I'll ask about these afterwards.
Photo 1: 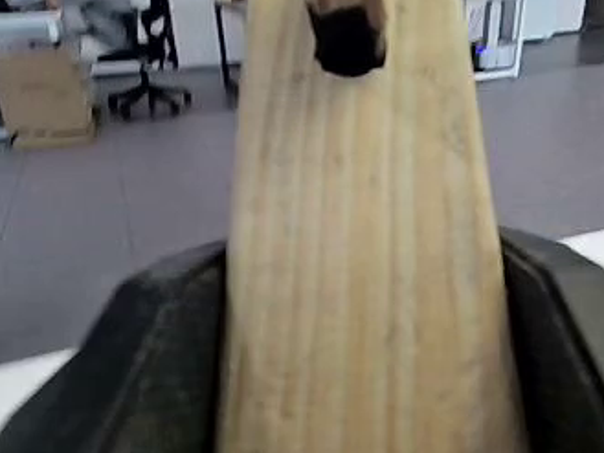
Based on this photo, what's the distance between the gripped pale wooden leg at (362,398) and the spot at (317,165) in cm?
3.5 cm
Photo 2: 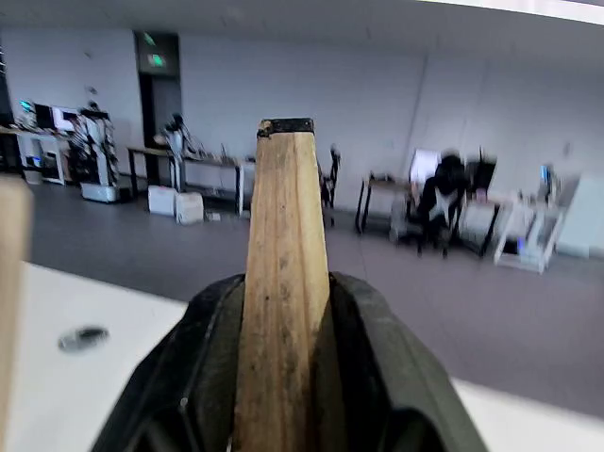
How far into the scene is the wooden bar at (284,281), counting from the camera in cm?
8.5 cm
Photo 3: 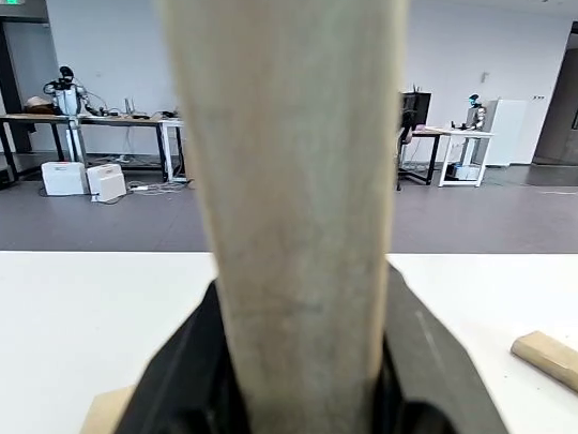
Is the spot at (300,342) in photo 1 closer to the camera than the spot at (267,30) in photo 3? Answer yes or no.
no
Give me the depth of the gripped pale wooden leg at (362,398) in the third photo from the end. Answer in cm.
7.4 cm
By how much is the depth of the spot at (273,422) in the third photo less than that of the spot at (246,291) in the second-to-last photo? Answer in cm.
3.0 cm
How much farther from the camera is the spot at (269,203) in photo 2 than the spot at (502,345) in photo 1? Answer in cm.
3.3 cm
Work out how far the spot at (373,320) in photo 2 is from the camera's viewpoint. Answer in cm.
6.8 cm
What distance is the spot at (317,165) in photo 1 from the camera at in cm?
8.5 cm
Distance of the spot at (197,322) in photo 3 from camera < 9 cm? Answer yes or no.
yes
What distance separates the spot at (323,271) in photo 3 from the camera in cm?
5.2 cm
